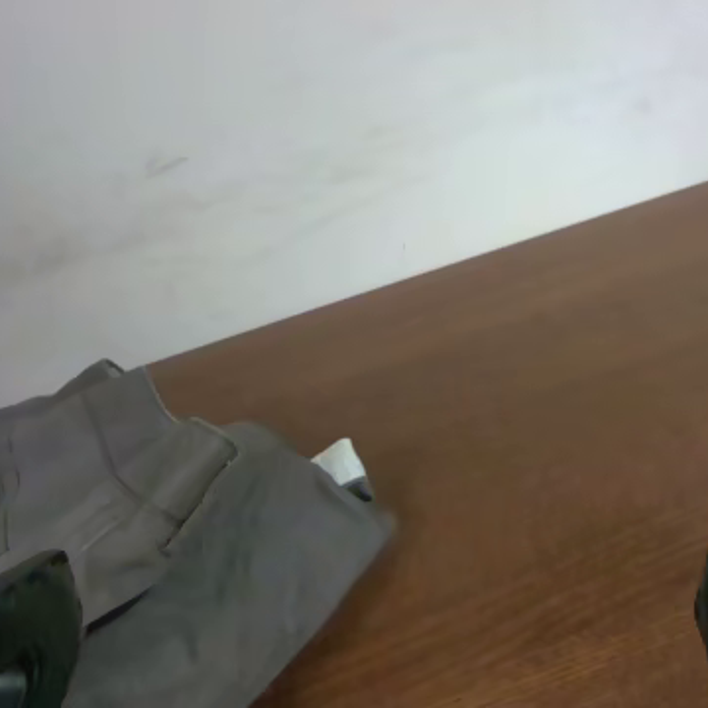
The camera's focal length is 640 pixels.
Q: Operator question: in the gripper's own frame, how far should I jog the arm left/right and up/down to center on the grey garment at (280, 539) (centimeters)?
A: left: 5.0cm, down: 12.8cm
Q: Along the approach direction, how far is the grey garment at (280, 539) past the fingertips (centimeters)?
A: 14.9cm
